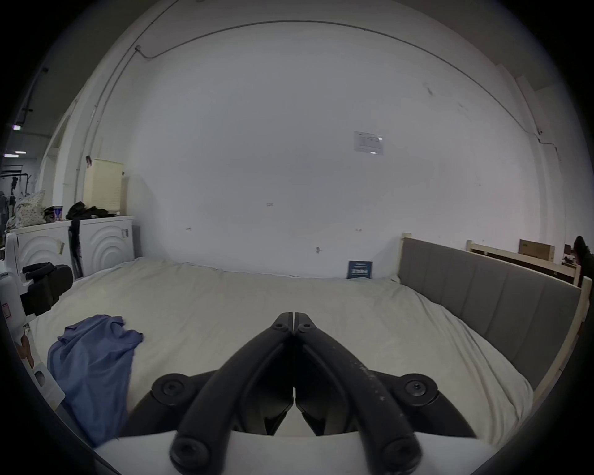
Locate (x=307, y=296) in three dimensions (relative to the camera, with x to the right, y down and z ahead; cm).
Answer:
(5.0, 28.8, 83.8)

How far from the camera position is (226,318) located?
575 mm

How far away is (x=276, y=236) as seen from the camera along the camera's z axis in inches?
46.34

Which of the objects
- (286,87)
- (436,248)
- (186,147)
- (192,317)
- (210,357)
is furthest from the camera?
(186,147)

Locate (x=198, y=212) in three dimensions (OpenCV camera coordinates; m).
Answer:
(-0.735, -0.191, 1.177)

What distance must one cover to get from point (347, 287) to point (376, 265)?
0.365m

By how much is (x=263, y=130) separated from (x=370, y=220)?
99.0 centimetres

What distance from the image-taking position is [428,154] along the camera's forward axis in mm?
1064

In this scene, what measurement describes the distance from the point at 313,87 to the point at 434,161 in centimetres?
114.0

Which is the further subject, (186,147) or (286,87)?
(186,147)

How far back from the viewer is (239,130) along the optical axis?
3.598ft

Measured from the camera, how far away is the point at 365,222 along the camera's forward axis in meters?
1.149

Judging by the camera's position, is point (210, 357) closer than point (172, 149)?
Yes

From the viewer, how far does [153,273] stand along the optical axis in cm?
82.3

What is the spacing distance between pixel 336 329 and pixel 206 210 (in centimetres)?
113.8

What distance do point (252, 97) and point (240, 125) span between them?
271 mm

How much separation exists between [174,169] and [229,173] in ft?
1.762

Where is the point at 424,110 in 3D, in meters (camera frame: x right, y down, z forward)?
(1.129, -1.134, 1.009)

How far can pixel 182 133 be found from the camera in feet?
3.610

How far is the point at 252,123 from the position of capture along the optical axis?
42.82 inches

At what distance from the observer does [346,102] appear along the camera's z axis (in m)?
1.045

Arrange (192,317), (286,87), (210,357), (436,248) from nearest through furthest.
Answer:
(210,357) < (192,317) < (436,248) < (286,87)
